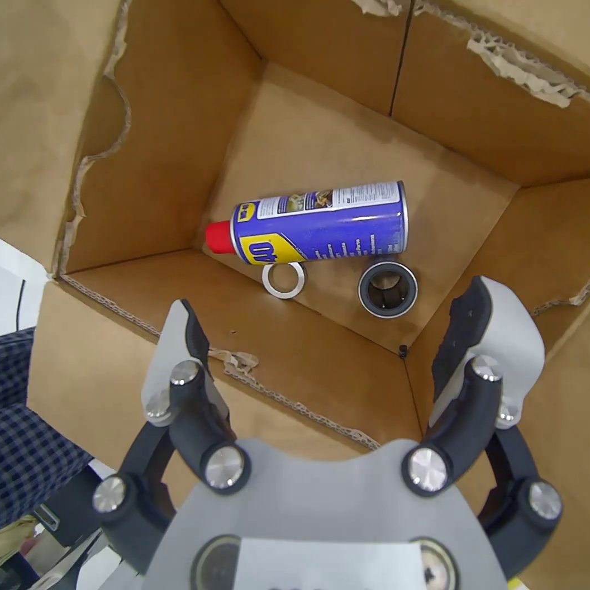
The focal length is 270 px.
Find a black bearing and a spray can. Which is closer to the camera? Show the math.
Black bearing: pixel (386, 291), depth ≈ 26.0 cm
Spray can: pixel (323, 223), depth ≈ 22.9 cm
Depths: 22.9 < 26.0
Closer: spray can
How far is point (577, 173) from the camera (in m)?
0.17
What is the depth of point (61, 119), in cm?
15.0
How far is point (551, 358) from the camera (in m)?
0.14
